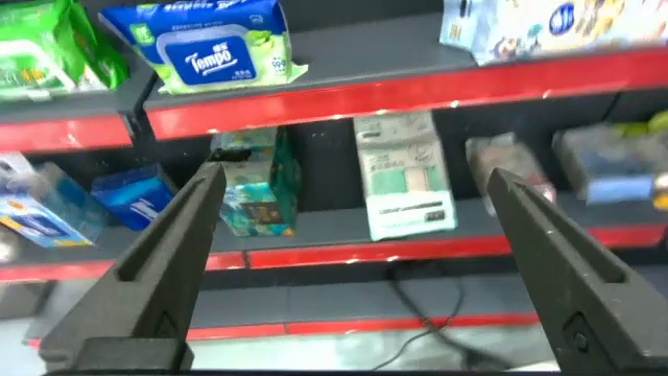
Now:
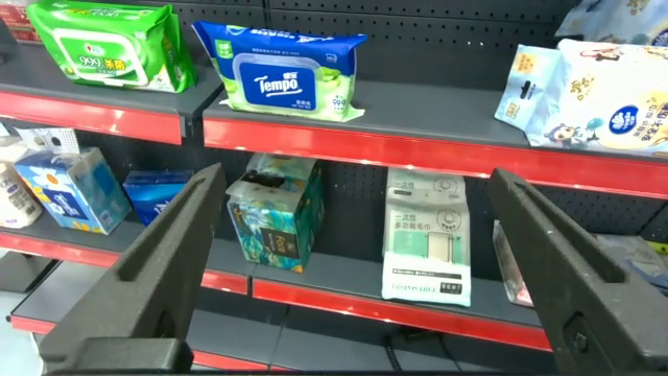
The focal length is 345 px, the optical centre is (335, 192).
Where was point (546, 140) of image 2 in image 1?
[492, 56]
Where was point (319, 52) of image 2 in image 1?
[243, 16]
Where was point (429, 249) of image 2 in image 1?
[407, 184]
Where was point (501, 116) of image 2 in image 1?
[445, 40]
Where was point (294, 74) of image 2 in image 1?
[224, 45]
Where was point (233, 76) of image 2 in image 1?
[162, 61]
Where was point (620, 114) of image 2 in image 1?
[558, 14]
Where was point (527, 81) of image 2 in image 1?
[463, 0]
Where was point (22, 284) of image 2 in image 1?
[27, 308]
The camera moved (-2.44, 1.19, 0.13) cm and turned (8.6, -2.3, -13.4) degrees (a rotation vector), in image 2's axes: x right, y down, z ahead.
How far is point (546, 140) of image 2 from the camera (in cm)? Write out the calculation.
Same point in image 1: (492, 56)
Lens distortion: small
With the camera's turn undone = (492, 56) rotated by (-8.6, 2.3, 13.4) degrees = (524, 150)
Parallax in x = 524 - 546 = -22 px
Pixels from centre = 524 - 335 = 189 px
Depth = (focal length · move right - pixels from centre · move ahead) / parallax = (345 · (-2.44) - 189 · 0.13) / (-22) = (-841.8 - 24.57) / (-22) = -866.37 / (-22) = 39.4 cm
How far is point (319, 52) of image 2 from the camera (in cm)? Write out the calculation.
Same point in image 1: (243, 16)
Lens distortion: small
With the camera's turn undone = (243, 16) rotated by (-8.6, 2.3, 13.4) degrees = (297, 64)
Parallax in x = 297 - 319 = -22 px
Pixels from centre = 297 - 335 = -38 px
Depth = (focal length · move right - pixels from centre · move ahead) / parallax = (345 · (-2.44) - (-38) · 0.13) / (-22) = (-841.8 - (-4.94)) / (-22) = -836.86 / (-22) = 38.0 cm
